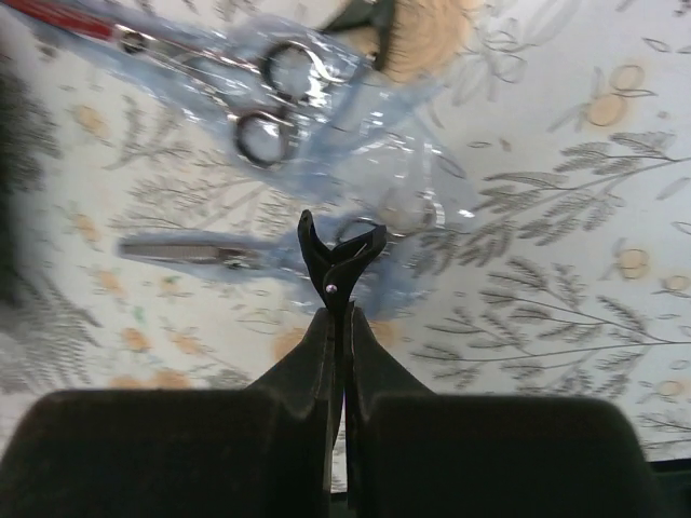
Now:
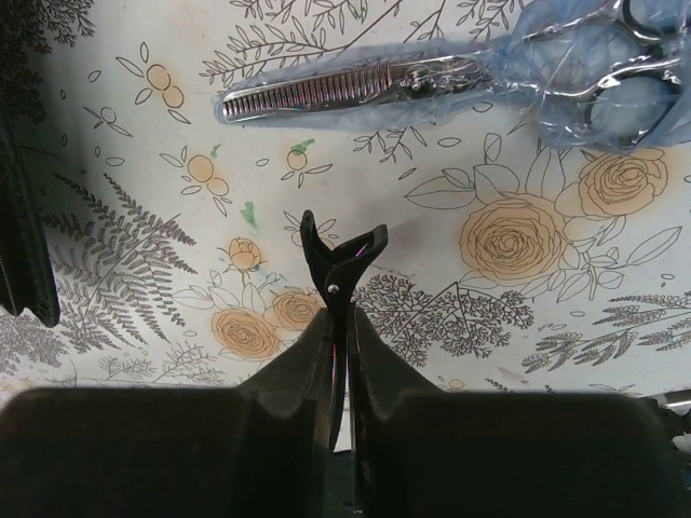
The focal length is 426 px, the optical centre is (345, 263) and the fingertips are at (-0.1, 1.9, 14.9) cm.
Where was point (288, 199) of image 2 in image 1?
[165, 309]
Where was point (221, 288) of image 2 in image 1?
[118, 361]
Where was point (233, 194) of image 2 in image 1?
[128, 300]
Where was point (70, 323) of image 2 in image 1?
[1, 370]
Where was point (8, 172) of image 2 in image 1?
out of view
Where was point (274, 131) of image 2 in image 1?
[154, 267]
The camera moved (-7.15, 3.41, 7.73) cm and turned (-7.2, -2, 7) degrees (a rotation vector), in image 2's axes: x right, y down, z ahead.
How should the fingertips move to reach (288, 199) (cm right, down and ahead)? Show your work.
Same point in image 1: (165, 309)
Lens distortion: small
Corrected for the turn = (165, 309) rotated by (7.2, 2, -7) degrees = (187, 275)
Shift in x = 187 - 288 = -101 px
Pixels from centre = 187 - 345 = -158 px
Depth = (focal length * move right - pixels from centre * move ahead) / shift = (426 * (-7.15) - (-158) * 7.73) / (-101) = (-3045.9 - (-1221.34)) / (-101) = -1824.56 / (-101) = 18.1 cm
Right of the camera = (x - centre x) * depth / focal length = (288 - 345) * 18.1 / 426 = -2.4 cm
Down from the camera = (y - centre y) * depth / focal length = (199 - 263) * 18.1 / 426 = -2.7 cm
From the fingertips = (right, down, depth) - fingertips = (-2.4, -2.7, 18.1) - (-0.1, 1.9, 14.9) = (-2.3, -4.6, 3.2) cm
Is that point where the fingertips would close? no
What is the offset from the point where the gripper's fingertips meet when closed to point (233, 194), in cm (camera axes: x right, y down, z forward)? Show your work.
Same point in image 1: (128, 300)
Lens distortion: small
Corrected for the turn = (128, 300) rotated by (7.2, 2, -7) degrees = (150, 271)
Shift in x = 150 - 233 = -83 px
Pixels from centre = 150 - 345 = -195 px
Depth = (focal length * move right - pixels from centre * move ahead) / shift = (426 * (-7.15) - (-195) * 7.73) / (-83) = (-3045.9 - (-1507.35)) / (-83) = -1538.55 / (-83) = 18.5 cm
Right of the camera = (x - centre x) * depth / focal length = (233 - 345) * 18.5 / 426 = -4.9 cm
Down from the camera = (y - centre y) * depth / focal length = (194 - 263) * 18.5 / 426 = -3.0 cm
From the fingertips = (right, down, depth) - fingertips = (-4.9, -3.0, 18.5) - (-0.1, 1.9, 14.9) = (-4.8, -4.9, 3.6) cm
Is that point where the fingertips would close? no
